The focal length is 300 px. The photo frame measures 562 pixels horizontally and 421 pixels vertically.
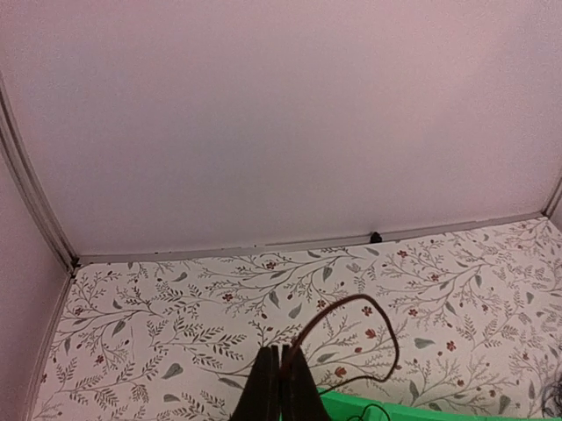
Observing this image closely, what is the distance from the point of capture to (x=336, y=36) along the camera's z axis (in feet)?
1.125

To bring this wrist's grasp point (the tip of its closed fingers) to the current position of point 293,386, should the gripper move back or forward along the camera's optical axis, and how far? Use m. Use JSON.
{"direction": "back", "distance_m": 0.026}

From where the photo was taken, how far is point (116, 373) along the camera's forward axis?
329mm

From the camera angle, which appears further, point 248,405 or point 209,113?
point 209,113

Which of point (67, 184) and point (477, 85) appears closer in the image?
point (477, 85)

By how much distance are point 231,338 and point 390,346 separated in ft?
0.730

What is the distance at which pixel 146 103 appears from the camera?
36.8 centimetres

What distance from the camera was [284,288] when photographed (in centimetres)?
45.7

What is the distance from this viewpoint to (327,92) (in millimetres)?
391

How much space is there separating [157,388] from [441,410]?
0.368 m

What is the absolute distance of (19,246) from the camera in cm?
37.2

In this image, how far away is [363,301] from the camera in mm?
433

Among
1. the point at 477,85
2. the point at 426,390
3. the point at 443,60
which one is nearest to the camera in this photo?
the point at 426,390

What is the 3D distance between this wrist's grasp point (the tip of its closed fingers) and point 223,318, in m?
0.347

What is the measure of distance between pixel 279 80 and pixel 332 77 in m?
0.072

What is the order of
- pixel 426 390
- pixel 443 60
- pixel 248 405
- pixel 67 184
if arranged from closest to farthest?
1. pixel 248 405
2. pixel 426 390
3. pixel 443 60
4. pixel 67 184

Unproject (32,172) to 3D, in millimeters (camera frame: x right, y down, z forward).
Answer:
(-421, -59, 392)

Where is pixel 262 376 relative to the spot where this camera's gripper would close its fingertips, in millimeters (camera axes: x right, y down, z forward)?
(-5, -5, -21)

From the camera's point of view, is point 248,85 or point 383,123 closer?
point 248,85

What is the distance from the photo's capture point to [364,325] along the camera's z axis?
39.8cm

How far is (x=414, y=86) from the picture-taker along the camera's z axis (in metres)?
0.394

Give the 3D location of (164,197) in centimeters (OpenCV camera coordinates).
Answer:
(-18.6, -1.5, 46.4)

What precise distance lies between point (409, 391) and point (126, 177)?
515 mm

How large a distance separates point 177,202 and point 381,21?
0.412 meters

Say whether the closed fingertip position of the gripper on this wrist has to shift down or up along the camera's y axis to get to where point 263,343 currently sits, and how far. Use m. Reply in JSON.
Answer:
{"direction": "down", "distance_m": 0.135}

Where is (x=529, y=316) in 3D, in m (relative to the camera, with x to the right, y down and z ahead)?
(0.435, 0.190, 0.370)

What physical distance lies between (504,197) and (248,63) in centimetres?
62.4
